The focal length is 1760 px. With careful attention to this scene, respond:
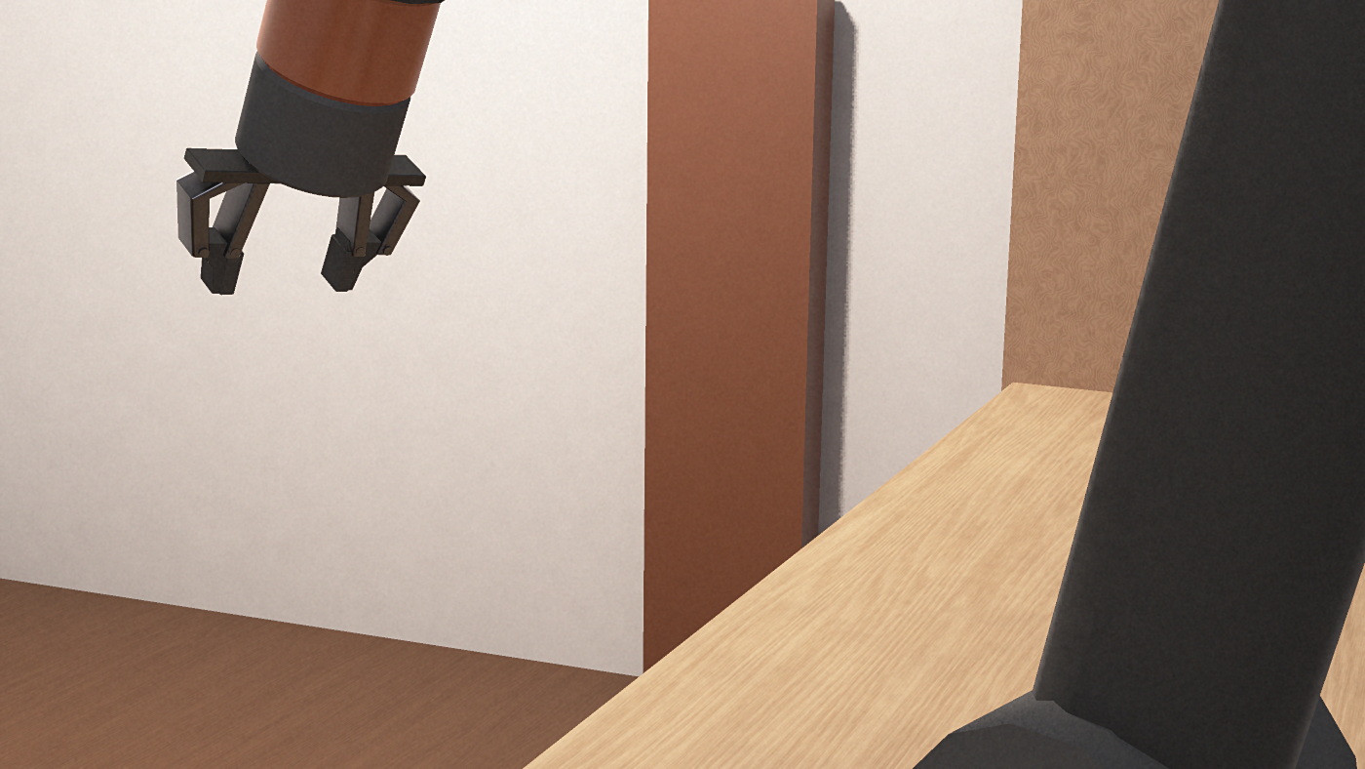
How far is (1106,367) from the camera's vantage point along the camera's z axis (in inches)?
71.75

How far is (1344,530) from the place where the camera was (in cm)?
47.4

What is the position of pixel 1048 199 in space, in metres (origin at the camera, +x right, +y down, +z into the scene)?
(0.378, -0.191, 1.813)

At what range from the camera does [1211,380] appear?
0.46 metres

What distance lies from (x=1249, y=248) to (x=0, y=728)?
3.05 metres

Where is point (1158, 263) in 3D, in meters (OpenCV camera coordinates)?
(0.130, -0.033, 0.480)

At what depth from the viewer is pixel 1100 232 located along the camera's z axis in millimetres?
1798

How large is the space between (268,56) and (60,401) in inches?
126.07

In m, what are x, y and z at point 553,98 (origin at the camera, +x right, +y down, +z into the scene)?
(-0.235, -0.520, 3.193)

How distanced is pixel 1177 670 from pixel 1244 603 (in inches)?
1.08

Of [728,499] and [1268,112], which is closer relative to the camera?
[1268,112]

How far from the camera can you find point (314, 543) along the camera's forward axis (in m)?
3.57

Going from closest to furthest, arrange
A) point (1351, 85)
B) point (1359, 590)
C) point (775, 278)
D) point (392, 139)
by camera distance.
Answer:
1. point (1351, 85)
2. point (392, 139)
3. point (1359, 590)
4. point (775, 278)

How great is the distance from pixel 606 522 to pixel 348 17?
8.684 feet

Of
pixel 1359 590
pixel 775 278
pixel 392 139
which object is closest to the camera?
pixel 392 139

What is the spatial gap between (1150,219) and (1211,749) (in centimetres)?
134.9

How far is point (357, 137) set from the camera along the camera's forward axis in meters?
0.75

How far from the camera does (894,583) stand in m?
1.23

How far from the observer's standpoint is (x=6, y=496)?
382.9cm

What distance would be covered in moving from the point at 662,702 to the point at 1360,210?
654mm

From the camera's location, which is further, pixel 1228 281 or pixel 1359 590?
pixel 1359 590

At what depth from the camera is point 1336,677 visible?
107.2cm
